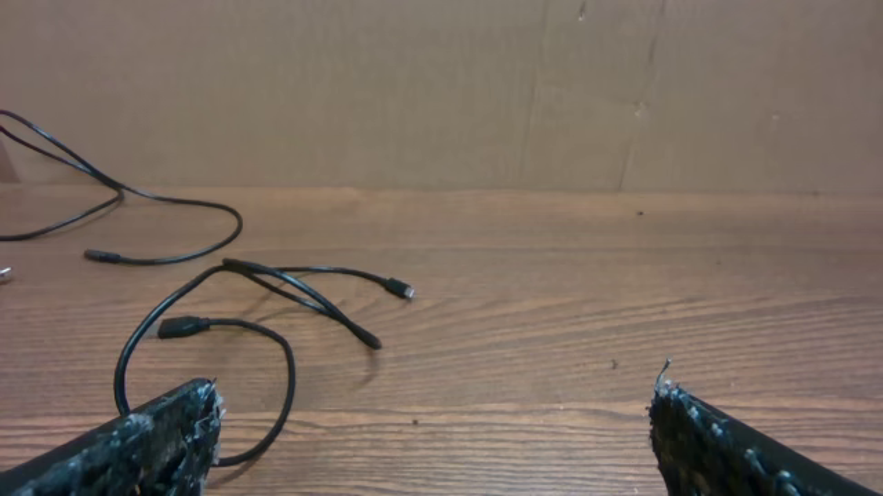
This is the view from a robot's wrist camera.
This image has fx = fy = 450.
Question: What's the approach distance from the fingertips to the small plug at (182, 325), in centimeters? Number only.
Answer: 21.6

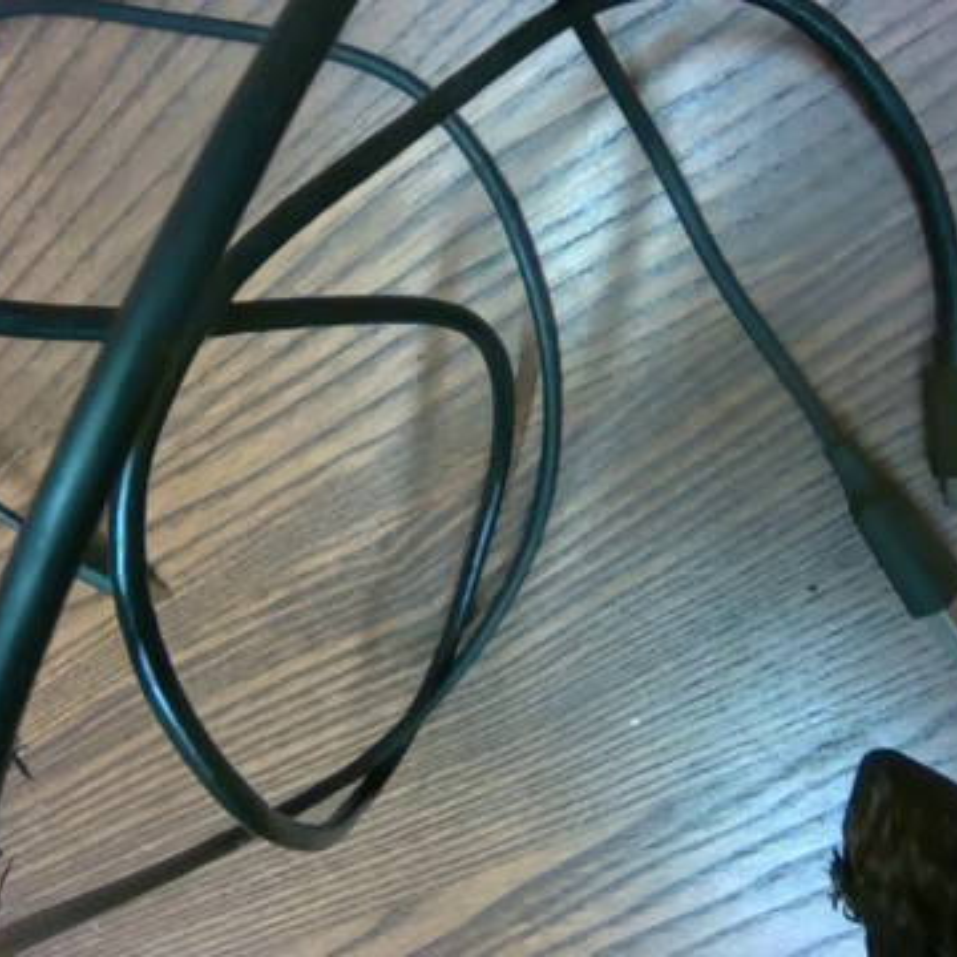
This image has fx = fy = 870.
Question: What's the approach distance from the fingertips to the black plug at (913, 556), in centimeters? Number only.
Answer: 8.0

